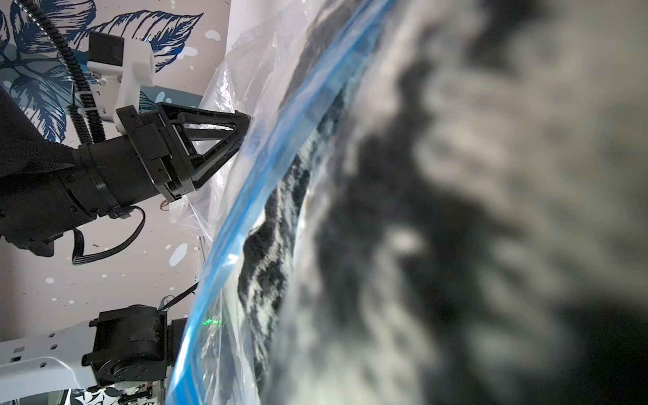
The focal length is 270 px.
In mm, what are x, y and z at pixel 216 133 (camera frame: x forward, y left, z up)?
(249, 93, 57)

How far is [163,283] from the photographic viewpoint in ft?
2.272

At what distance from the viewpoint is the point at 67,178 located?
203mm

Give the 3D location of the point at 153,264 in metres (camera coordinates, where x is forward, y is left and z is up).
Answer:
(0.668, 0.404, -0.140)

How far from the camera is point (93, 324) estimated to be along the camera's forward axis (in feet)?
1.176

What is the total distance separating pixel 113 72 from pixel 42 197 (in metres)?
0.102

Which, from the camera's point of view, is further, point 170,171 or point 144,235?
point 144,235

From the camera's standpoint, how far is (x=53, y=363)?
1.011 feet

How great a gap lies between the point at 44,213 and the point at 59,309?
600 mm

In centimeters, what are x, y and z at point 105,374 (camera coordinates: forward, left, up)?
(31.9, 24.9, -18.4)

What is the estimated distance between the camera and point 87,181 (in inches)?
8.09

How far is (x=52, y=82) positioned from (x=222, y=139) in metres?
0.458

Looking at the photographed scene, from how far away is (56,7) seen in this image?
0.466 meters

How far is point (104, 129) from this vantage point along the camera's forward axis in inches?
9.09

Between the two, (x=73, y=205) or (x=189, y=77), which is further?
(x=189, y=77)

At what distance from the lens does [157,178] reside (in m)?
0.207

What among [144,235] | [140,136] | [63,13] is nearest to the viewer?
[140,136]

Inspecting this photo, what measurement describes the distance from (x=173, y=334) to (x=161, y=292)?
14.18 inches

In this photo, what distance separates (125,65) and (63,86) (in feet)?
1.291

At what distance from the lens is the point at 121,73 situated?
0.234m

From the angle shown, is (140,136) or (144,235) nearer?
(140,136)

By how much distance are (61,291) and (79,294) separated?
0.031 m

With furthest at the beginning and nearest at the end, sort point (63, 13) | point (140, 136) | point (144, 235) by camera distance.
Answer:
point (144, 235) > point (63, 13) > point (140, 136)
